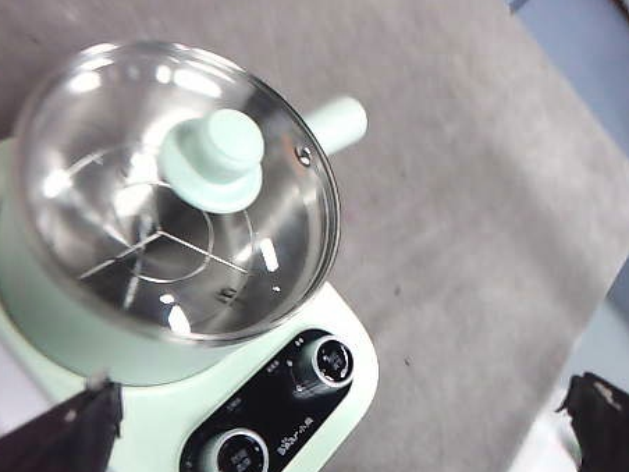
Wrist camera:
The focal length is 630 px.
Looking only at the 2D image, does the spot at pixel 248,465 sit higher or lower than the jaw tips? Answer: In the 2D image, the spot at pixel 248,465 appears lower than the jaw tips.
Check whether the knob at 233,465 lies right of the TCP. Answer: No.
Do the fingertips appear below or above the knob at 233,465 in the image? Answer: In the image, the fingertips are above the knob at 233,465.
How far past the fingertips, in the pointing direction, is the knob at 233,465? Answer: About 16.1 cm along the axis.
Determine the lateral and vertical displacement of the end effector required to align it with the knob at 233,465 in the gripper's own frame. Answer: The gripper should go 6.0 cm left and 15.0 cm down.
